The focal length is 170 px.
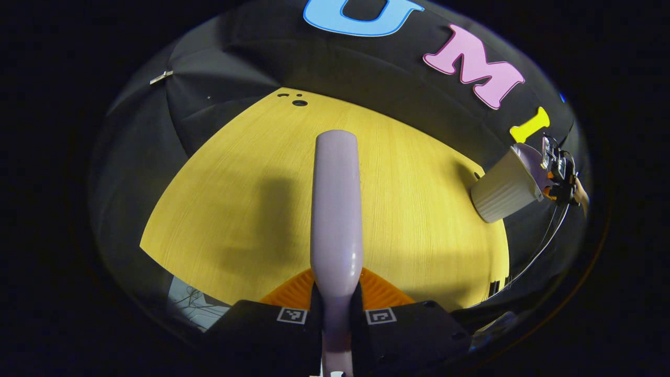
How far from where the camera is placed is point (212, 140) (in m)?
0.346

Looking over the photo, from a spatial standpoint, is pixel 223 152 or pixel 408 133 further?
pixel 408 133

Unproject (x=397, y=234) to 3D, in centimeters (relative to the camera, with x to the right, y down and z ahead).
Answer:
(13.2, 10.1, 32.4)

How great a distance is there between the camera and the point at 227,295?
0.175 metres

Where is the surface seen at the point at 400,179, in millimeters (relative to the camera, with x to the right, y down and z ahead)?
(176, -37, 422)

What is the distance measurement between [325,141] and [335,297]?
136 millimetres

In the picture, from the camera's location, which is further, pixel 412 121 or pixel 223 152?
pixel 412 121

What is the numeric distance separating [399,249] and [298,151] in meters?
0.343

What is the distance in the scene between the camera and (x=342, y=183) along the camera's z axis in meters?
0.120

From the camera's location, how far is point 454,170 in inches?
21.32

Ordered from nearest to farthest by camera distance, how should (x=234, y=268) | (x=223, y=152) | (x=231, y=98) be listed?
(x=234, y=268) → (x=223, y=152) → (x=231, y=98)

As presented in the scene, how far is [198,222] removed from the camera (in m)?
0.228

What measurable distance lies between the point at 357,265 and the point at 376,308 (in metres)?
0.037

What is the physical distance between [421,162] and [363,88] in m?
0.398

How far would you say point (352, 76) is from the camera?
0.497 metres

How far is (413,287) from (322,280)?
276 millimetres

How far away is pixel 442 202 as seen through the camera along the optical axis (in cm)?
41.7

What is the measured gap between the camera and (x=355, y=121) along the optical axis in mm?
545

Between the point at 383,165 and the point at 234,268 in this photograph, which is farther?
the point at 383,165

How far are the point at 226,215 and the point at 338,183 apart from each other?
0.248m

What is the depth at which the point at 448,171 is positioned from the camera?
524mm

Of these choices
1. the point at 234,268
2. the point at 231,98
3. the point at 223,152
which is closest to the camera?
the point at 234,268

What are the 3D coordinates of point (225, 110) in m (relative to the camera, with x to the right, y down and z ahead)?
(-0.495, -0.419, 0.555)
